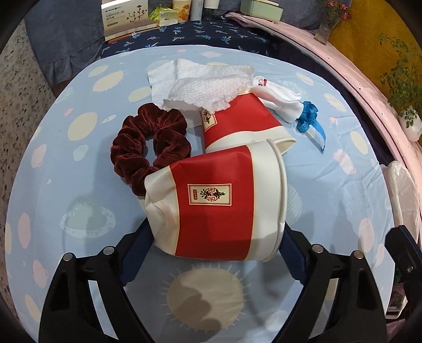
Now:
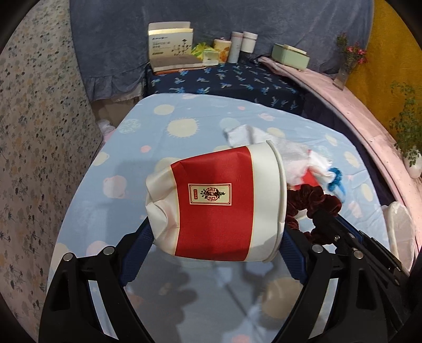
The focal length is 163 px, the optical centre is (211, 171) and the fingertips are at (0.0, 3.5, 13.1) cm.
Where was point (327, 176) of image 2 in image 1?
[292, 108]
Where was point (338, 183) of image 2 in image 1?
[313, 123]
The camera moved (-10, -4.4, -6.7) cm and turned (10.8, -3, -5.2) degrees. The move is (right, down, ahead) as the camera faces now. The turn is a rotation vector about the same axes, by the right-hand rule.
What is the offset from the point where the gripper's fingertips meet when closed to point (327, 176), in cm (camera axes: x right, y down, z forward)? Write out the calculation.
Same point in image 1: (292, 108)
Lens distortion: too large to triangulate
Depth by eye ~ 23.7 cm
Right of the camera ~ 20.9 cm
Down from the camera ~ 1.0 cm
Offset = (right, down, depth) - fingertips = (20.9, 1.0, 23.7) - (0.0, 3.5, 13.1) = (20.9, -2.5, 10.6) cm
Between the fingers? no
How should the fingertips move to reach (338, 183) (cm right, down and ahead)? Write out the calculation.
Same point in image 1: (313, 123)
Lens distortion: too large to triangulate
Depth by eye ~ 24.1 cm
Right of the camera ~ 24.3 cm
Down from the camera ~ 2.4 cm
Offset = (right, down, depth) - fingertips = (24.3, 2.4, 24.1) - (0.0, 3.5, 13.1) = (24.3, -1.1, 11.0) cm
Between the fingers? no
